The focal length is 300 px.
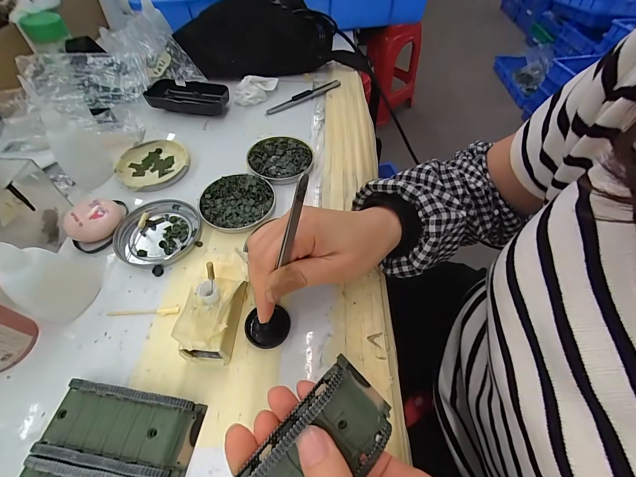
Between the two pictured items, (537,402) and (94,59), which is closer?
(537,402)

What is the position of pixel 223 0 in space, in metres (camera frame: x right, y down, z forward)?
(-0.148, -0.374, 0.469)

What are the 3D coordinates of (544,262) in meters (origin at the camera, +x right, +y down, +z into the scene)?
(0.151, 0.016, 0.199)

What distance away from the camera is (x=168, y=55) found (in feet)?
1.488

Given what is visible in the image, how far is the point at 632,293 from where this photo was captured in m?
0.156

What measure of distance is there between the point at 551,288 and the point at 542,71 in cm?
260.0

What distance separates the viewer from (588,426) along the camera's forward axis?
0.515 ft

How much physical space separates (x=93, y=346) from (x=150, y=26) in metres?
0.459

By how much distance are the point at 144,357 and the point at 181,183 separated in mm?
193

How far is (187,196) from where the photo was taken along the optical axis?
33.6 centimetres

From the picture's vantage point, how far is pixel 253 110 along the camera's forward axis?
435mm

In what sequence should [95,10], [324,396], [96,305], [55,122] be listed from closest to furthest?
[324,396] → [96,305] → [55,122] → [95,10]

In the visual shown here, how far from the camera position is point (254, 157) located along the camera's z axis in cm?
35.7

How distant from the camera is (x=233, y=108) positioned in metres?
0.435

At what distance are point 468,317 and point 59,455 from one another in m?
0.365

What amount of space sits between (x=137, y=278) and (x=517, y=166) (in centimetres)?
37.7

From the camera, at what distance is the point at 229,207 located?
318 mm

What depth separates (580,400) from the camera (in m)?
0.163

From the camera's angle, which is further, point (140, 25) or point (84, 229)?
point (140, 25)

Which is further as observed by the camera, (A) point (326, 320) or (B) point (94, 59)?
(B) point (94, 59)

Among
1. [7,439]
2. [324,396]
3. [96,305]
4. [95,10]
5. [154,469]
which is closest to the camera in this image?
[324,396]

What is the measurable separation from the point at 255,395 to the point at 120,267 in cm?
17.4

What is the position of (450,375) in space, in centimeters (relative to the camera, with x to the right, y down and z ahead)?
(15.5, 16.0, 34.9)
